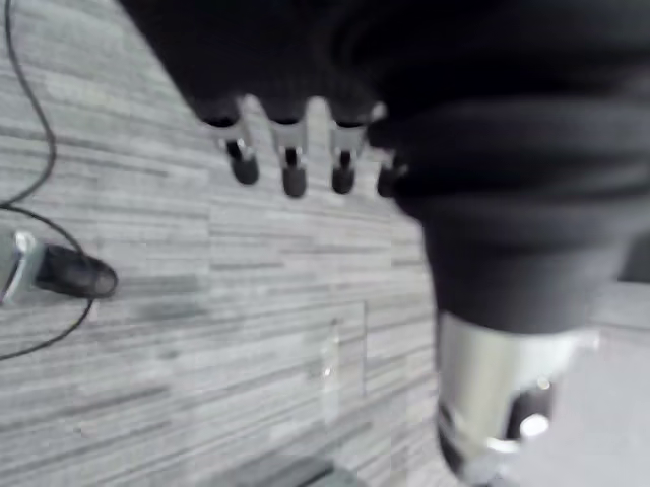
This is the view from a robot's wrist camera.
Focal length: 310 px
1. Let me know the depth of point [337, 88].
approx. 0.082 meters
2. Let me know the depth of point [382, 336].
approx. 0.976 meters
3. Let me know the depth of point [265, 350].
approx. 0.700 meters
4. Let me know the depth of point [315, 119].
approx. 0.792 meters
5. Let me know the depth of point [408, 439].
approx. 1.078 meters
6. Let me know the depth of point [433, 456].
approx. 1.191 meters
